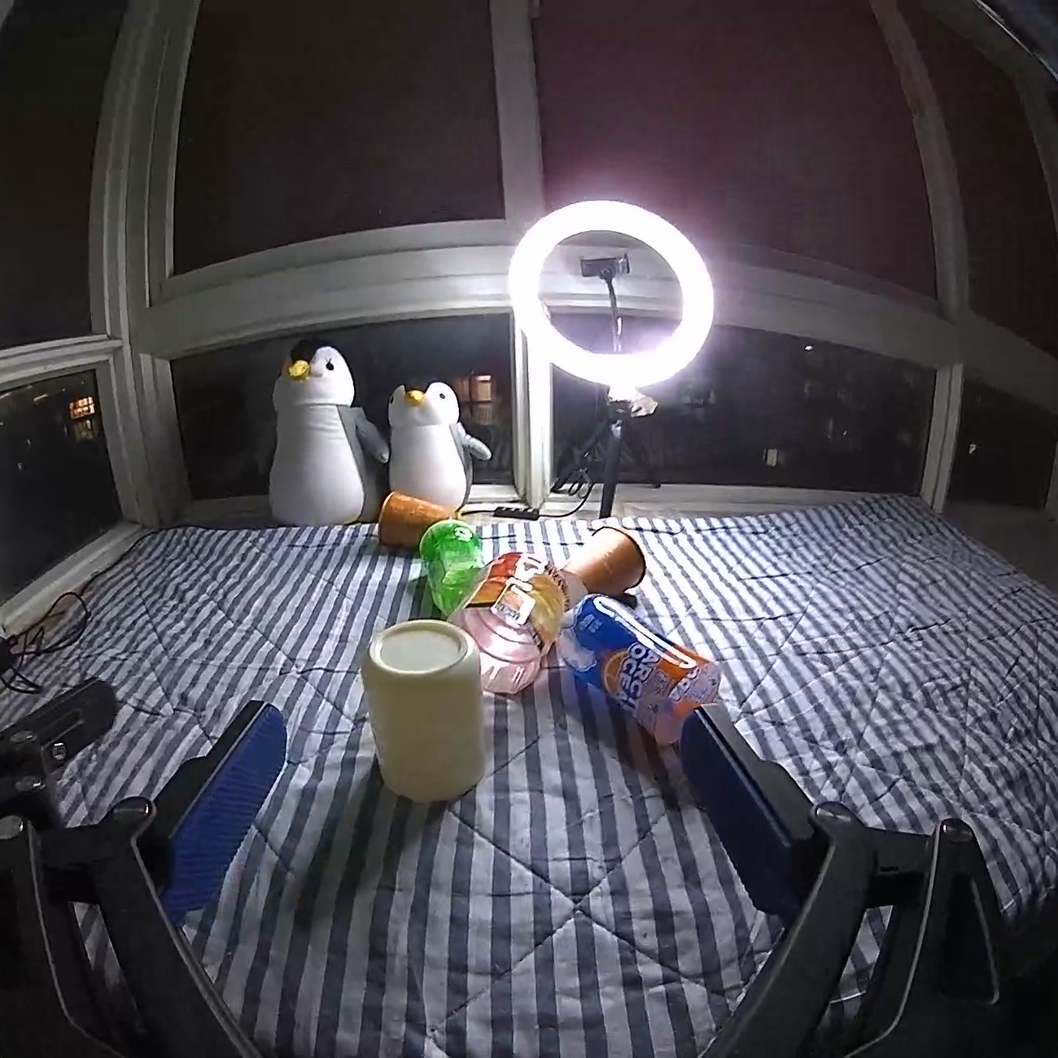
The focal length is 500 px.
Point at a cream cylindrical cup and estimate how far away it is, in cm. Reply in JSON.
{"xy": [421, 666], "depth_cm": 28.0}
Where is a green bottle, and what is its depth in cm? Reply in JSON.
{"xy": [448, 545], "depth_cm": 52.3}
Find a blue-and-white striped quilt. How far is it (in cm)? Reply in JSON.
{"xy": [570, 909], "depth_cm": 22.3}
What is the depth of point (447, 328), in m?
0.759
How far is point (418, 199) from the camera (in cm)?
64.0
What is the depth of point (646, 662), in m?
0.331
